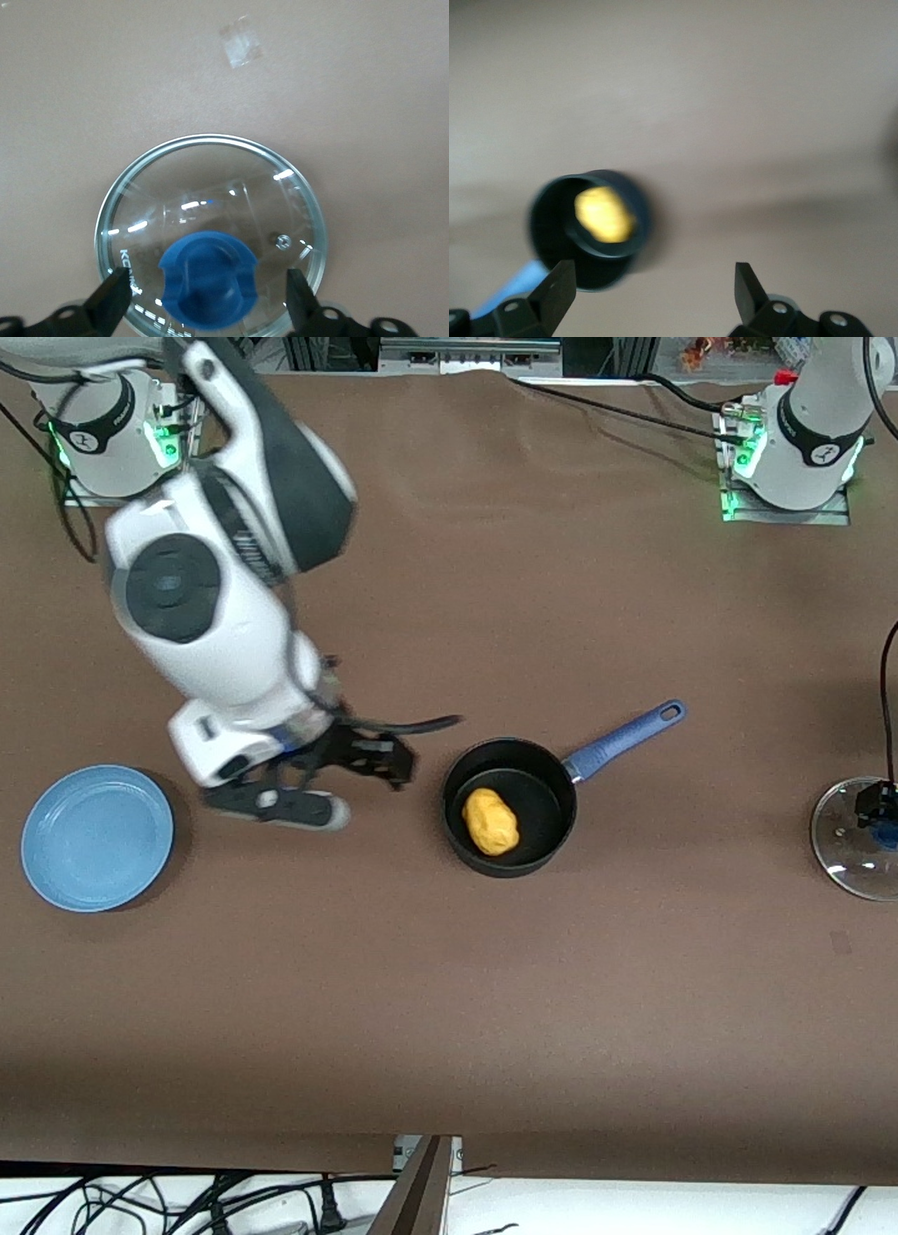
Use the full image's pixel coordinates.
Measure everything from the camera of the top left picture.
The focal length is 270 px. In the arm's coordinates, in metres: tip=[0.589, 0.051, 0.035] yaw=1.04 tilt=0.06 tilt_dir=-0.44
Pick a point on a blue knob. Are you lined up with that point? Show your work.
Blue knob: at (209, 280)
Going straight down, the gripper lands at: (209, 274)
Offset right in the image ≈ 0.000 m
Offset up in the image ≈ -0.001 m
Image right, in the arm's axes = (cos(yaw), sin(yaw)) = (cos(1.04), sin(1.04)) = (0.506, 0.862)
Image up, in the arm's axes = (-sin(yaw), cos(yaw)) = (-0.862, 0.506)
Move = offset right × image right + offset up × image up = 0.000 × (0.506, 0.862) + (-0.001) × (-0.862, 0.506) = (0.001, -0.001) m
Target = tip + move = (0.589, 0.051) + (0.001, -0.001) = (0.590, 0.050) m
Distance to move = √(0.001² + (-0.001)²) = 0.001 m
Lined up (within 0.02 m)? 0.001 < 0.02, so yes
